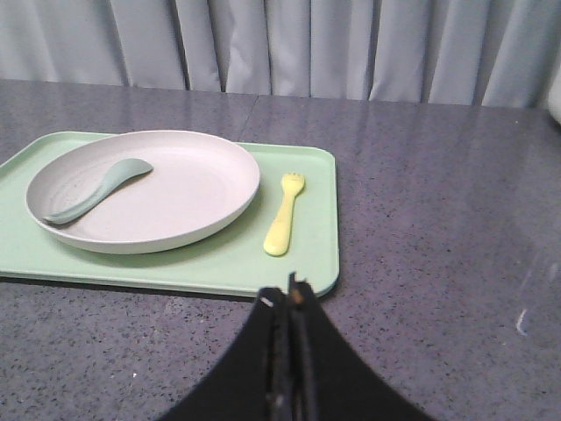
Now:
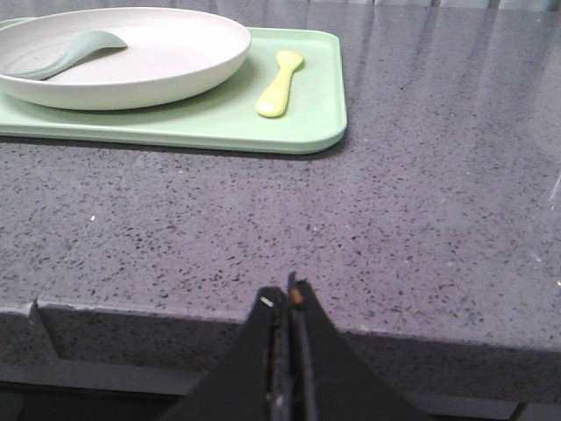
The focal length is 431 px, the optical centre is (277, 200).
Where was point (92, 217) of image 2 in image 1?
[134, 375]
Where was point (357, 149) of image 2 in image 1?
[347, 292]
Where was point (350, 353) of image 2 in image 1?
on the gripper
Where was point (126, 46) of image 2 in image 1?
[153, 169]
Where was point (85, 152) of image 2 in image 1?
[123, 298]
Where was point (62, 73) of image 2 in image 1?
[100, 203]
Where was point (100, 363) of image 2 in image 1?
out of view
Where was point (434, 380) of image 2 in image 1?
out of view
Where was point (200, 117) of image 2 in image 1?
[216, 255]
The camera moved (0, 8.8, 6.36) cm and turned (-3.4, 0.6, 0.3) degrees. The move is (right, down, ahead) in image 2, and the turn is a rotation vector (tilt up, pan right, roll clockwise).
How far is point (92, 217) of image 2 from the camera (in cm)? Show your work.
Match in image 1: (134, 375)
Lens distortion: small
With the camera's turn undone = (134, 375) rotated by (3.4, -0.6, -0.3) degrees = (133, 347)
Disparity in y = 347 − 217 = 130 px
Pixels from centre = 347 − 200 = 147 px
Depth = (focal length × move down − pixels from centre × move ahead) / disparity = (431 × 8.8 − 147 × 6.36) / 130 = (3792.8 − 934.92) / 130 = 2857.88 / 130 = 22.0 cm
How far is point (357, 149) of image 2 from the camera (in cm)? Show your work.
Match in image 1: (347, 292)
Lens distortion: small
With the camera's turn undone = (347, 292) rotated by (3.4, -0.6, -0.3) degrees = (342, 265)
Disparity in y = 265 − 149 = 116 px
Pixels from centre = 265 − 200 = 65 px
Depth = (focal length × move down − pixels from centre × move ahead) / disparity = (431 × 8.8 − 65 × 6.36) / 116 = (3792.8 − 413.4) / 116 = 3379.4 / 116 = 29.1 cm
